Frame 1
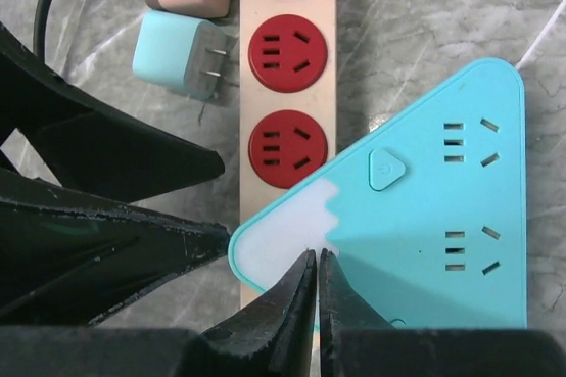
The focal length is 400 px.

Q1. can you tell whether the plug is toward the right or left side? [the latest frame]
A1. Left.

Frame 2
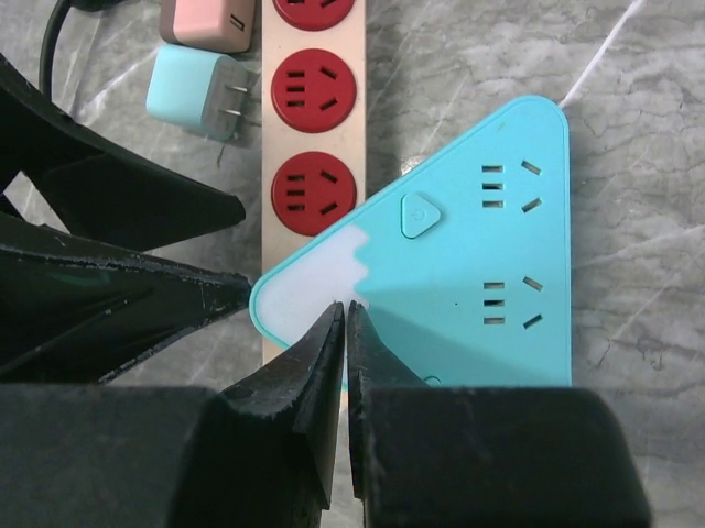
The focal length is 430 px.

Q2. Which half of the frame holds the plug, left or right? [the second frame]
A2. Left.

